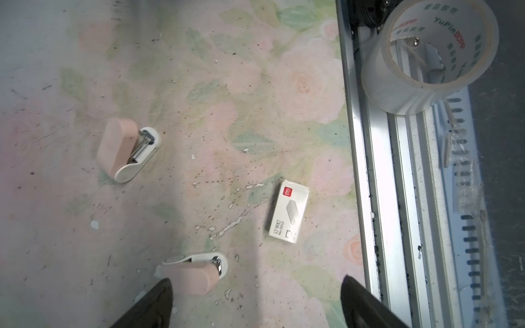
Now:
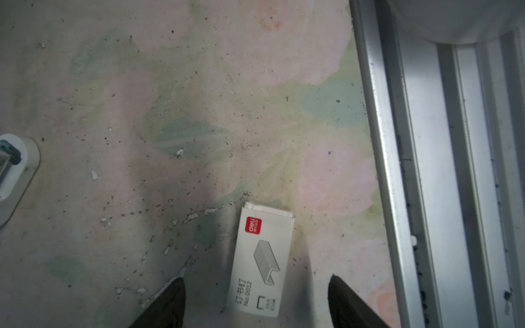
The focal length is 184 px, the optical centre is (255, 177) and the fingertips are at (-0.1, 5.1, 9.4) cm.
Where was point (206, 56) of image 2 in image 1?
[267, 101]
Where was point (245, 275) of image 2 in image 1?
[281, 218]
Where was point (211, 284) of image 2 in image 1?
[255, 228]
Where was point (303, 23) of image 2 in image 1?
[320, 92]
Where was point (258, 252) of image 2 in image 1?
[289, 206]
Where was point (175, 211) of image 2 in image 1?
[239, 183]
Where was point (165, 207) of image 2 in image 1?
[233, 180]
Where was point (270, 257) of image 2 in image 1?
[295, 209]
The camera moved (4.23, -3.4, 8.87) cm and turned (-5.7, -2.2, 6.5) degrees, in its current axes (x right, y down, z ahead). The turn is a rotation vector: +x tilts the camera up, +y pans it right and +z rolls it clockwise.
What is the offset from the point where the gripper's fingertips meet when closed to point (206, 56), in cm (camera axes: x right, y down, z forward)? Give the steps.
In image 1: (267, 101)
Lens distortion: small
With the camera's turn undone = (267, 101) rotated by (5.7, 2.2, -6.5) degrees = (265, 77)
Disparity in x = 265 - 206 = 59 px
Pixels from centre = 265 - 255 = 10 px
Depth = (focal length · move right - pixels from centre · move ahead) / disparity = (184 · 4.23 - 10 · 8.87) / 59 = (778.32 - 88.7) / 59 = 689.62 / 59 = 11.7 cm
Right of the camera ≈ -3.1 cm
Down from the camera ≈ -7.2 cm
From the fingertips = (right, down, depth) - fingertips = (-3.1, -7.2, 11.7) - (-0.1, 5.1, 9.4) = (-3.0, -12.3, 2.3) cm
Between the fingers? no
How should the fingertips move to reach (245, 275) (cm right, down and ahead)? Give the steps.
In image 1: (281, 218)
Lens distortion: small
With the camera's turn undone = (281, 218) rotated by (5.7, 2.2, -6.5) degrees = (291, 196)
Disparity in y = 196 - 275 = -79 px
Pixels from centre = 196 - 177 = 19 px
Depth = (focal length · move down - pixels from centre · move ahead) / disparity = (184 · (-3.4) - 19 · 8.87) / (-79) = (-625.6 - 168.53) / (-79) = -794.13 / (-79) = 10.1 cm
Right of the camera ≈ -0.5 cm
Down from the camera ≈ 5.0 cm
From the fingertips = (right, down, depth) - fingertips = (-0.5, 5.0, 10.1) - (-0.1, 5.1, 9.4) = (-0.4, -0.1, 0.7) cm
Between the fingers? maybe
